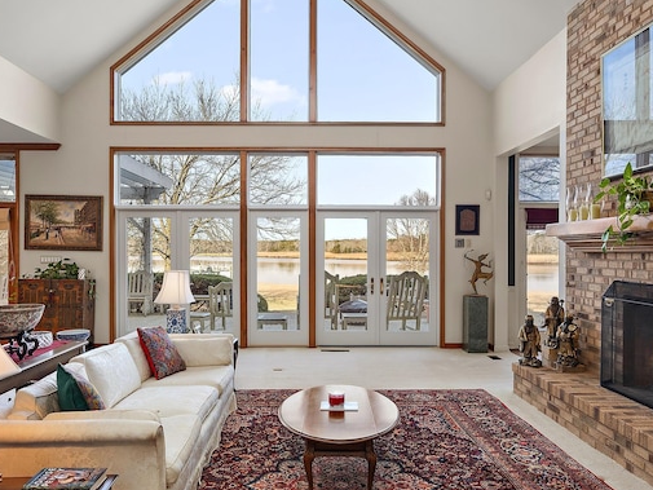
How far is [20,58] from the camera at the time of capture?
17.8ft

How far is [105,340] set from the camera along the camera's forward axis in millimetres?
6591

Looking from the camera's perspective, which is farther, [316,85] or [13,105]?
[316,85]

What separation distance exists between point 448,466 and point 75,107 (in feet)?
20.8

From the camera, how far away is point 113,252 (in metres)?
6.60

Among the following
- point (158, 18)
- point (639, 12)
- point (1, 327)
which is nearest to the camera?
point (1, 327)

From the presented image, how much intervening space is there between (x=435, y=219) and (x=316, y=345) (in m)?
2.42

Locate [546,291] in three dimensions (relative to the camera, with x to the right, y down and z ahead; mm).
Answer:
(3159, 671, 7193)

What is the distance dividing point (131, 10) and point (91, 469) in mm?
5785

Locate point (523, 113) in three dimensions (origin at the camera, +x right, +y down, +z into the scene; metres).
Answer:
(2.33, -1.57, 5.94)

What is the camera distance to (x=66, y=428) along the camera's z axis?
2.05 meters

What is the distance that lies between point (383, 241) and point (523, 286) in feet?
6.79

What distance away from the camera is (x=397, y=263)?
6955 mm

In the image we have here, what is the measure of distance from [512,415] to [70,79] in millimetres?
6547

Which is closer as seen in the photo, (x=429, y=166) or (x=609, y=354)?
(x=609, y=354)

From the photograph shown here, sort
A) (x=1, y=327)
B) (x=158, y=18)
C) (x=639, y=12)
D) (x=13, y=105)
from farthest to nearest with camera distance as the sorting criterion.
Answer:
(x=158, y=18) > (x=13, y=105) > (x=639, y=12) > (x=1, y=327)

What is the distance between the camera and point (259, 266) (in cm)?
681

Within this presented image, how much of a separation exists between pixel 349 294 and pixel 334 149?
2.02 m

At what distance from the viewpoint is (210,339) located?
13.7 feet

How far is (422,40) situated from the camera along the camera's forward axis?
271 inches

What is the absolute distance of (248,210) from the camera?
22.3ft

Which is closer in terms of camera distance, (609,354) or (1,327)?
(1,327)

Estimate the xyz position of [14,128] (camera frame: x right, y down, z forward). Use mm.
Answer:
(-3656, -1364, 5696)
